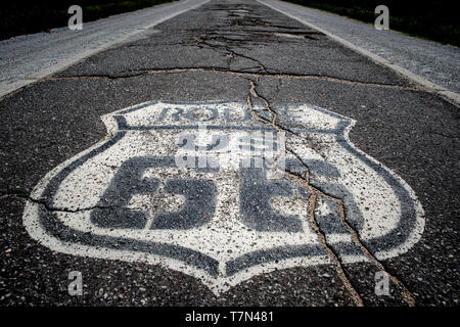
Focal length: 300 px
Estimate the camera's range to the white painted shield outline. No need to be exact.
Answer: 32 in.
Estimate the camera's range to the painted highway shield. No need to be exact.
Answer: 41 in.
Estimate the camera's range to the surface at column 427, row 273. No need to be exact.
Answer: 31 in.
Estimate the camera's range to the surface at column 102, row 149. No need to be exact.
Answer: 48 in.
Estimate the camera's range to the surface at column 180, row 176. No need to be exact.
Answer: 43 in.
